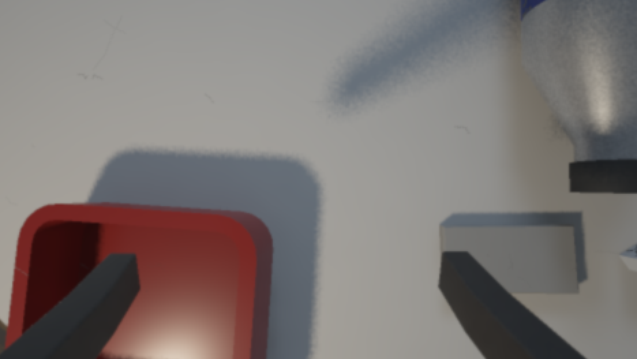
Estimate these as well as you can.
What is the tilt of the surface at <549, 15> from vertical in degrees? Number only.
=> 25
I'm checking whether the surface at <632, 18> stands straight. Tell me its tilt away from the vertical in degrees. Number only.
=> 75
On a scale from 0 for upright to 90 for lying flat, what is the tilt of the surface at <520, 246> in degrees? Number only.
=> 90
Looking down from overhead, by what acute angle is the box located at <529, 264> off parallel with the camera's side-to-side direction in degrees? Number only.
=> 1
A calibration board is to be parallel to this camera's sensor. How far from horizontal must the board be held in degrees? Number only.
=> 5
